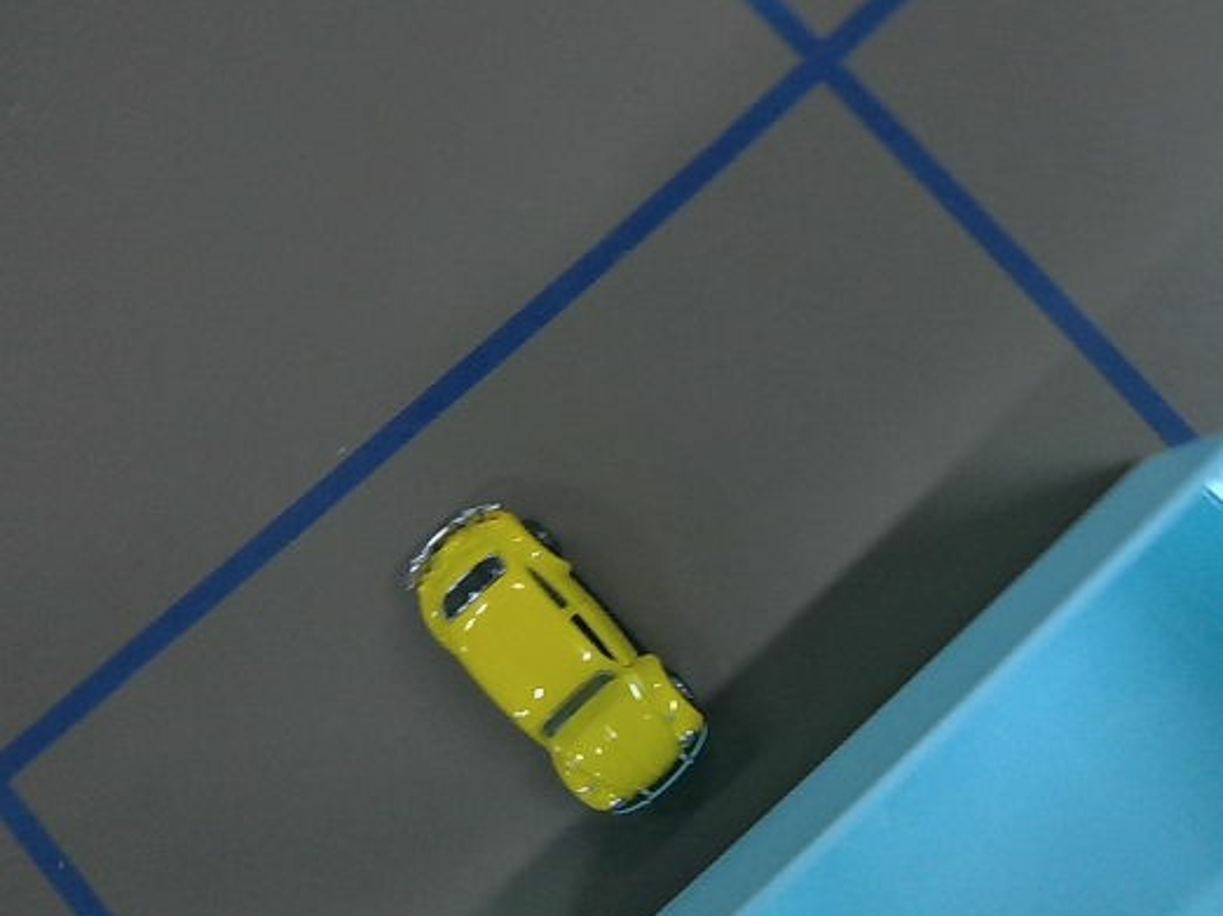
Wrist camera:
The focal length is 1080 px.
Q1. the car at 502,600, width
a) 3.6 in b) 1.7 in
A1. b)

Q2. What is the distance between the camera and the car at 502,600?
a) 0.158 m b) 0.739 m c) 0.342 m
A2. c)

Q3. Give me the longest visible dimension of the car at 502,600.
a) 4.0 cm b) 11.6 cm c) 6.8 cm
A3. b)

